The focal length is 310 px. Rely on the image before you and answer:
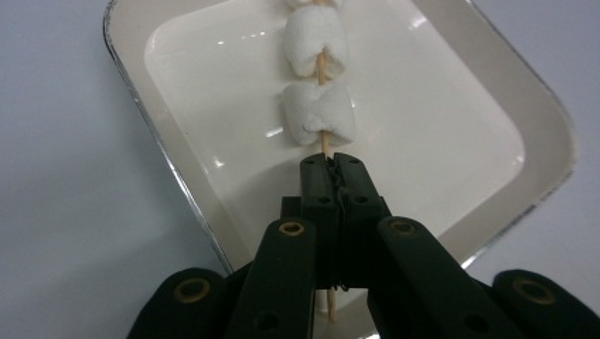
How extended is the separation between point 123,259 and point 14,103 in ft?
0.237

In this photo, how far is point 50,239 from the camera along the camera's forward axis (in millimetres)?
99

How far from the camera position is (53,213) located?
102 mm

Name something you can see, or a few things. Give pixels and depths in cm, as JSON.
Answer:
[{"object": "thin wooden skewer", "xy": [324, 144], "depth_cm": 11.0}, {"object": "cream rectangular tray", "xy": [494, 189], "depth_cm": 13.1}]

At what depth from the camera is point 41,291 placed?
94mm

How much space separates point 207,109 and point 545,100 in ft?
0.474

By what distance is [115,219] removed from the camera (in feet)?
0.342

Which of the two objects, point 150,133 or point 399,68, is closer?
point 150,133

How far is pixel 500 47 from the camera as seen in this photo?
138 millimetres

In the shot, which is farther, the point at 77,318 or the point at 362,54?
the point at 362,54

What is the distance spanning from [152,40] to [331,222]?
0.110 metres

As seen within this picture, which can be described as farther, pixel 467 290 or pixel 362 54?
pixel 362 54

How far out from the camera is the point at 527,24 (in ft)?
0.571

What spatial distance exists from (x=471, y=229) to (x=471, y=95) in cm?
6.8

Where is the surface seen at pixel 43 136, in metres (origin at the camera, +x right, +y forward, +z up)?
(-0.093, 0.110, 0.012)

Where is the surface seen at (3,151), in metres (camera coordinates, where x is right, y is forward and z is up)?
(-0.103, 0.106, 0.006)

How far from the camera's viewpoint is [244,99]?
12.6 centimetres

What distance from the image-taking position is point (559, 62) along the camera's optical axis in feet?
0.550
